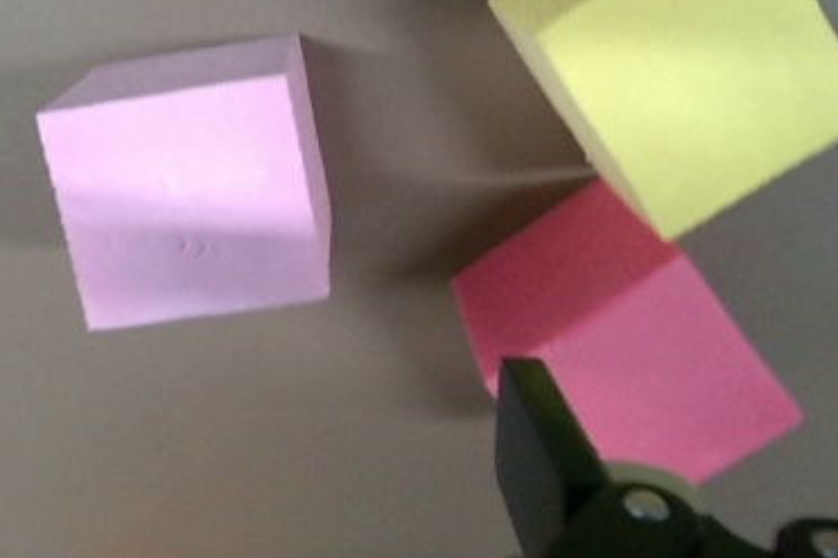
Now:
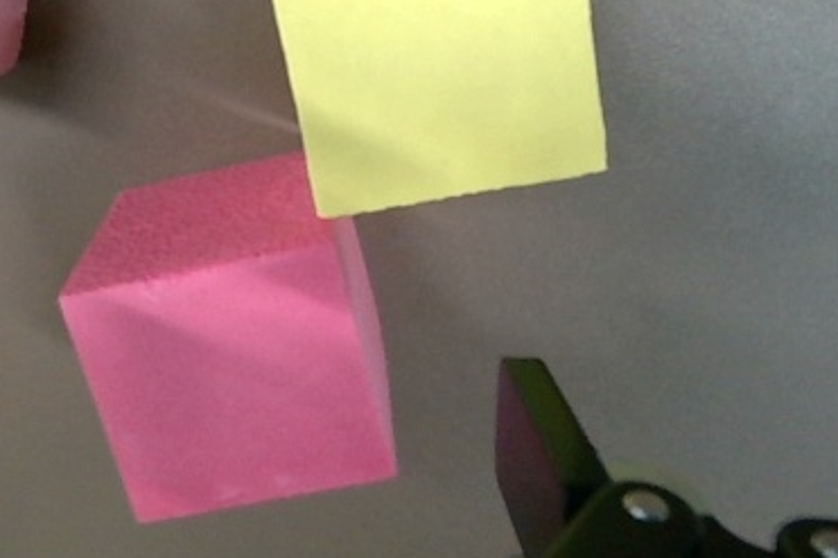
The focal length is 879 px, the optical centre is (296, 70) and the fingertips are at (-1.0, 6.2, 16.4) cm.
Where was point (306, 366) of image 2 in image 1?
[698, 358]
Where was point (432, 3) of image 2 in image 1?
[692, 47]
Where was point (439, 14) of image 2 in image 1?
[701, 53]
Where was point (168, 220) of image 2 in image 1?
[519, 286]
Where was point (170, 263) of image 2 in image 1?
[556, 318]
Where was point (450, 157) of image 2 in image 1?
[750, 153]
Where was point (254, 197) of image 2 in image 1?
[581, 243]
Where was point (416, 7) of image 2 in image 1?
[682, 55]
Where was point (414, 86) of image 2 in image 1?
[702, 113]
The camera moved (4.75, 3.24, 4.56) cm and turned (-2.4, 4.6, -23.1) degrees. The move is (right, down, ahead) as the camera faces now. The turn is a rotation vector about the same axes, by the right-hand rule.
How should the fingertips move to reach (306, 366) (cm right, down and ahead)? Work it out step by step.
In image 1: (698, 358)
Lens distortion: small
Without the rotation = (698, 358) rotated by (2.4, -4.6, 23.1) degrees = (482, 426)
Parallax in x = 482 − 306 = 176 px
Pixels from centre = 482 − 296 = 186 px
Depth = (focal length × move right − pixels from centre × move ahead) ÷ parallax = (879 × 4.75 − 186 × 4.56) ÷ 176 = (4175.25 − 848.16) ÷ 176 = 3327.09 ÷ 176 = 18.9 cm
Right of the camera = (x − centre x) × depth ÷ focal length = (306 − 296) × 18.9 ÷ 879 = 0.2 cm
Down from the camera = (y − centre y) × depth ÷ focal length = (366 − 70) × 18.9 ÷ 879 = 6.4 cm
Offset = (right, down, depth) − fingertips = (0.2, 6.4, 18.9) − (-1.0, 6.2, 16.4) = (1.2, 0.2, 2.5) cm
Would the fingertips close on that exact spot? no
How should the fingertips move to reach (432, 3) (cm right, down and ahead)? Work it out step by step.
In image 1: (692, 47)
Lens distortion: small
Without the rotation = (692, 47) rotated by (2.4, -4.6, 23.1) degrees = (597, 151)
Parallax in x = 597 − 432 = 165 px
Pixels from centre = 597 − 296 = 301 px
Depth = (focal length × move right − pixels from centre × move ahead) ÷ parallax = (879 × 4.75 − 301 × 4.56) ÷ 165 = (4175.25 − 1372.56) ÷ 165 = 2802.69 ÷ 165 = 17.0 cm
Right of the camera = (x − centre x) × depth ÷ focal length = (432 − 296) × 17.0 ÷ 879 = 2.6 cm
Down from the camera = (y − centre y) × depth ÷ focal length = (3 − 70) × 17.0 ÷ 879 = -1.3 cm
Offset = (right, down, depth) − fingertips = (2.6, -1.3, 17.0) − (-1.0, 6.2, 16.4) = (3.6, -7.5, 0.6) cm
Would the fingertips close on that exact spot? no
